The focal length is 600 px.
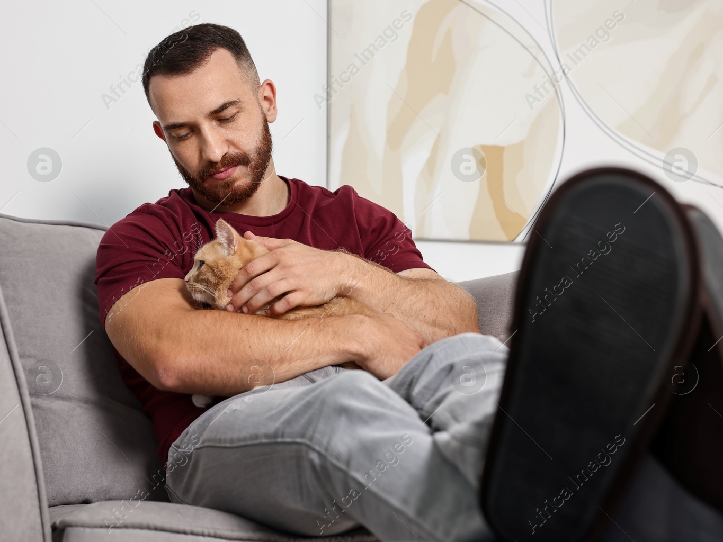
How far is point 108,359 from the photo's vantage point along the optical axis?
4.32 ft

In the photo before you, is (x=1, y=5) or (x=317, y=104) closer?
(x=1, y=5)

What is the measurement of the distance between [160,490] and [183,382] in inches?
13.5

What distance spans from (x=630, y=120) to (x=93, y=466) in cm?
232

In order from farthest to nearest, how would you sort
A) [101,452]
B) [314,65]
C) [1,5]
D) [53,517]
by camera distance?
[314,65], [1,5], [101,452], [53,517]

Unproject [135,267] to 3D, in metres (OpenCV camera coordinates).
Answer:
(-0.48, -0.01, 1.27)

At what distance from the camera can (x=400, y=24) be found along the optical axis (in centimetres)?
232

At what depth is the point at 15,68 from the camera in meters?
1.86

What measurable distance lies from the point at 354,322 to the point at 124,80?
133 cm

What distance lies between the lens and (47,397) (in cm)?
120

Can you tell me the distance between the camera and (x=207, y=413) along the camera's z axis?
1102 mm

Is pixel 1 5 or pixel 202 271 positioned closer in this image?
pixel 202 271

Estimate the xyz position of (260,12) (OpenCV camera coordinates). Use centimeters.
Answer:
(-38, -96, 223)

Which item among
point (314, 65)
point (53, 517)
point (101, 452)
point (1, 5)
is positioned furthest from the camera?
point (314, 65)

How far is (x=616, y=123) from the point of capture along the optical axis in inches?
97.7

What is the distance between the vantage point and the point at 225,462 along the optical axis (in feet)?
3.22

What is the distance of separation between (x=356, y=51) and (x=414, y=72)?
24 cm

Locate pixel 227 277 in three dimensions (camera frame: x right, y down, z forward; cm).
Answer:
(-32, 1, 143)

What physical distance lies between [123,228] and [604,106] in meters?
2.00

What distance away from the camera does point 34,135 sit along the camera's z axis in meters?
1.87

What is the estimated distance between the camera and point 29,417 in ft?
3.07

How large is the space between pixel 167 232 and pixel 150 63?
50cm

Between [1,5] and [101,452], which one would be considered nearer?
[101,452]
